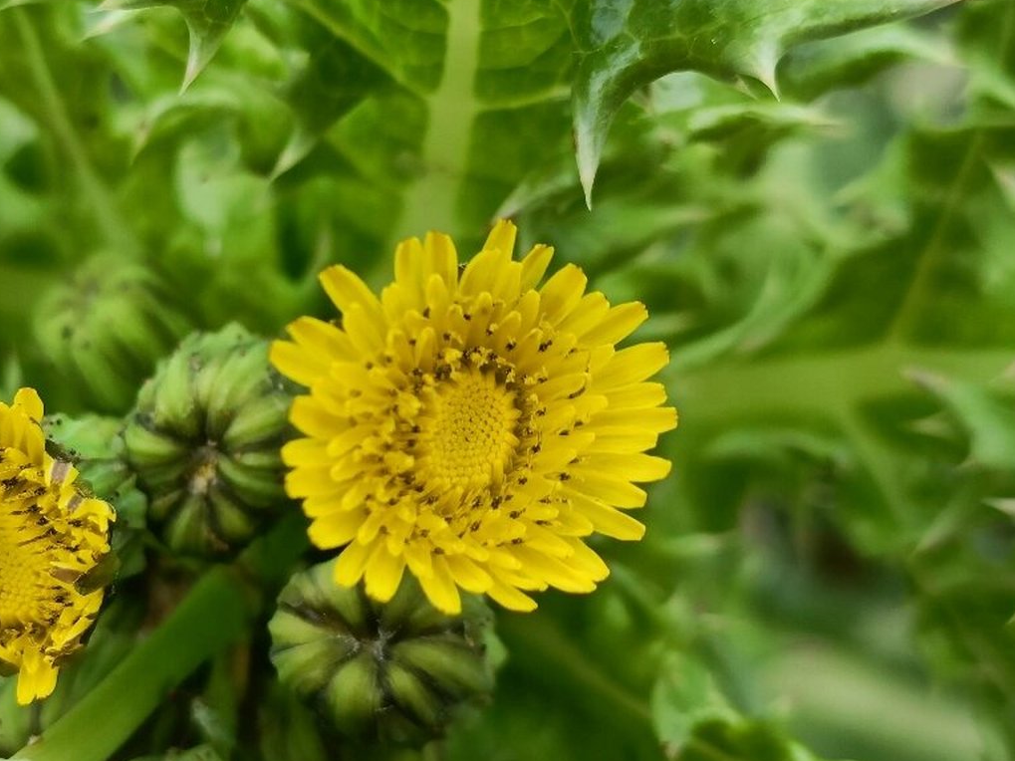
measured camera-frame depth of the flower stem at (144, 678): 13 cm.
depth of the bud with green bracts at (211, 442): 13 cm.
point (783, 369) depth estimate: 16 cm.
